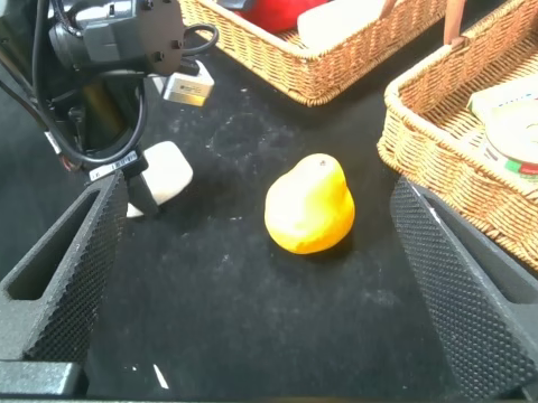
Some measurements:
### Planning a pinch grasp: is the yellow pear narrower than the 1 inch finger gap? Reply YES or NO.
NO

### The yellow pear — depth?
~10.6 inches

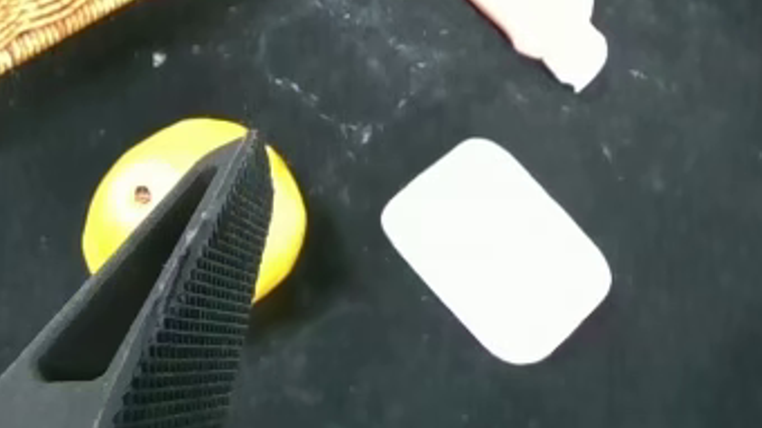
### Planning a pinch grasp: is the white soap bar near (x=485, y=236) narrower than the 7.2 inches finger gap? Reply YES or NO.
YES

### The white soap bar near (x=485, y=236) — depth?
~11.5 inches

